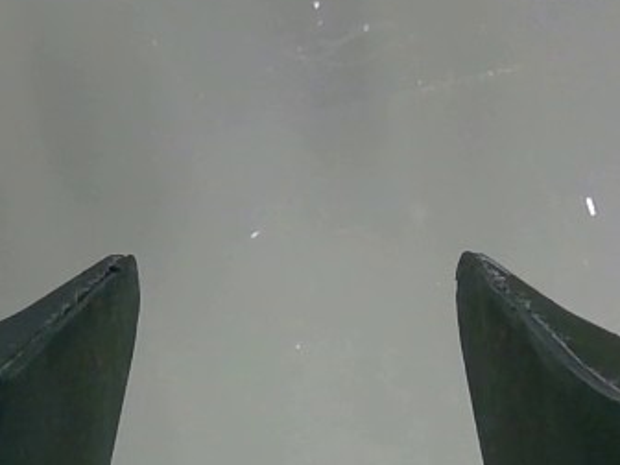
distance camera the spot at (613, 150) The camera is 0.302 m from the spot at (613, 150).
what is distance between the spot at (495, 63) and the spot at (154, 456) roughly 0.215 m
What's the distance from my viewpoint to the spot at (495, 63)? I'd say 0.285 m.
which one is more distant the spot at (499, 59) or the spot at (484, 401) Probably the spot at (499, 59).
